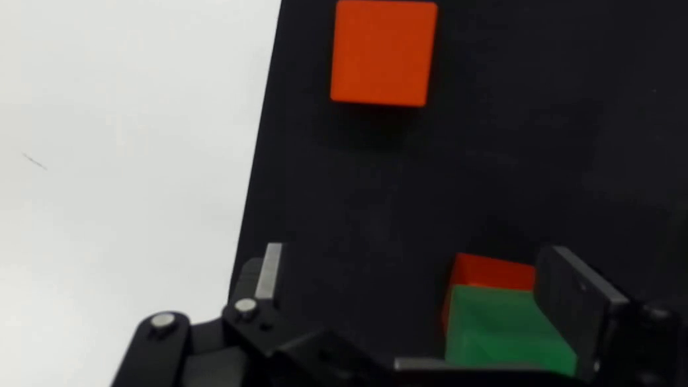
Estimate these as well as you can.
A gripper sweeps horizontally across the image from the right edge to the left edge. Which does it pass first, the orange-red block @ [382, 28] or the green block @ [503, 334]?

the green block

Suppose the robot spins its wrist half a turn around the camera's viewing axis. Would the orange-red block @ [382, 28] then appear right or left of the green block @ [503, 334]?

right

